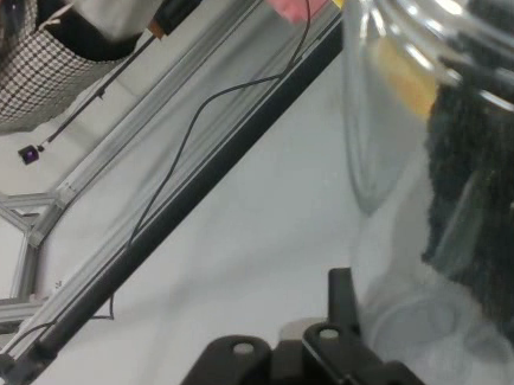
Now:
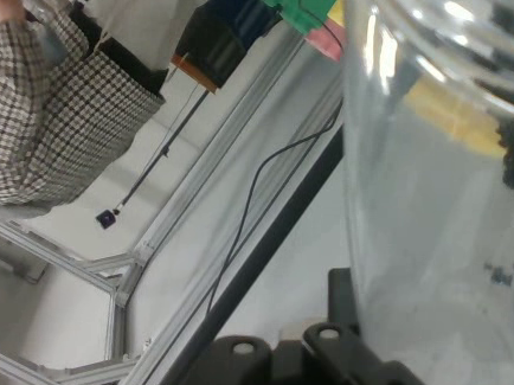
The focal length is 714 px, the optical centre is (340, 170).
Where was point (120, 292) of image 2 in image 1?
[34, 231]
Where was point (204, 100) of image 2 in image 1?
[149, 45]
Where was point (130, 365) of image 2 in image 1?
[37, 306]
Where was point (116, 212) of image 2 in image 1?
[40, 149]
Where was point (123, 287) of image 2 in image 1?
[39, 227]
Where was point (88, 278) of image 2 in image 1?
[2, 214]
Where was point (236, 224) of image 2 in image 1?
[167, 176]
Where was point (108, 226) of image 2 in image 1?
[30, 163]
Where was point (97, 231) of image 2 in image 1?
[18, 166]
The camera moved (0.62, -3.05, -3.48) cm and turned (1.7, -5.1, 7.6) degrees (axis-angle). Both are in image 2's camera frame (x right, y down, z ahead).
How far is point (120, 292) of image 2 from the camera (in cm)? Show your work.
In image 1: (34, 231)
Lens distortion: small
Corrected for the turn = (34, 231) rotated by (-1.7, 5.1, -7.6) degrees = (117, 285)
Parallax in y = 285 - 292 = -7 px, too small to triangulate
Estimated depth ≈ 278.7 cm
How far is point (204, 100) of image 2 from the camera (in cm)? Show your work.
In image 1: (149, 45)
Lens distortion: small
Corrected for the turn = (149, 45) rotated by (-1.7, 5.1, -7.6) degrees = (203, 91)
Parallax in y = 91 - 100 = -9 px, too small to triangulate
Estimated depth ≈ 321.9 cm
